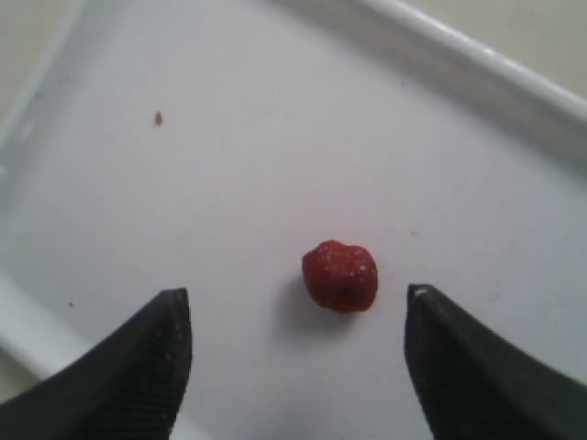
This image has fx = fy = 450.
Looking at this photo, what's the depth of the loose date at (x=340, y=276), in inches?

Roughly 5.7 inches from the viewpoint.

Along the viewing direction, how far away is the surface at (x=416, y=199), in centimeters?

Its depth is about 16.1 centimeters.

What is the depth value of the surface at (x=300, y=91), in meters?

Roughly 0.169 meters from the viewpoint.

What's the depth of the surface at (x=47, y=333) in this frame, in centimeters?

The depth is 18.7 centimeters.

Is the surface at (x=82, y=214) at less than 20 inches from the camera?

yes

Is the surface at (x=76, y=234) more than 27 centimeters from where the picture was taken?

no

